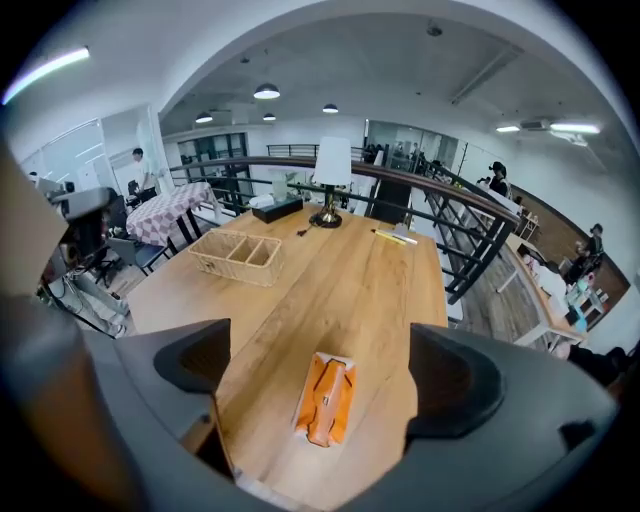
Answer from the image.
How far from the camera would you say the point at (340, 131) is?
5.02m

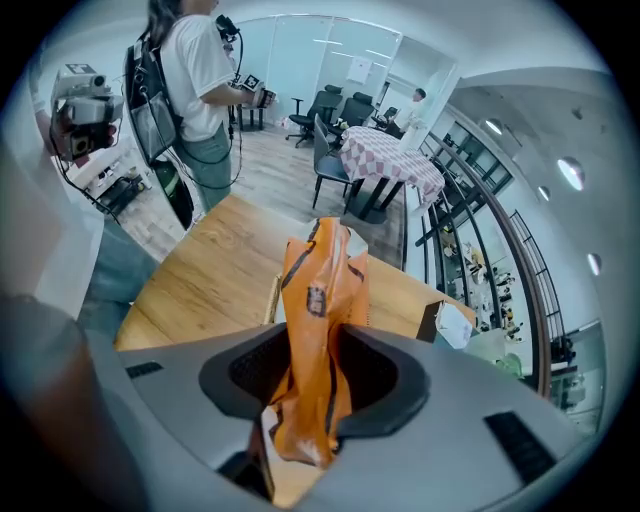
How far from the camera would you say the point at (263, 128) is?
2.56m

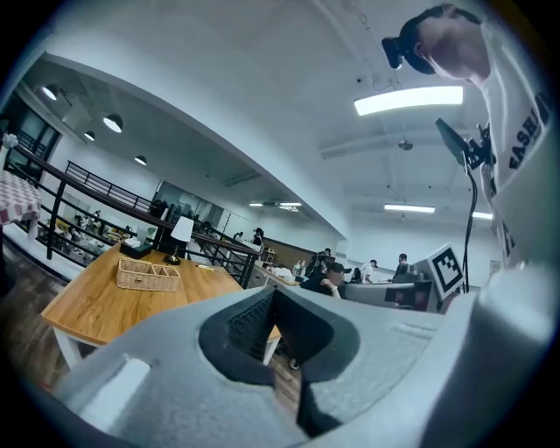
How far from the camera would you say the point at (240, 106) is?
1.50m

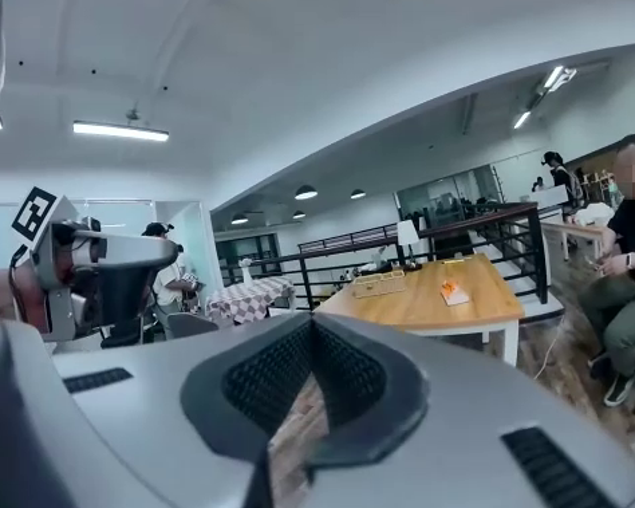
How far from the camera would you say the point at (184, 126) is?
2.89m

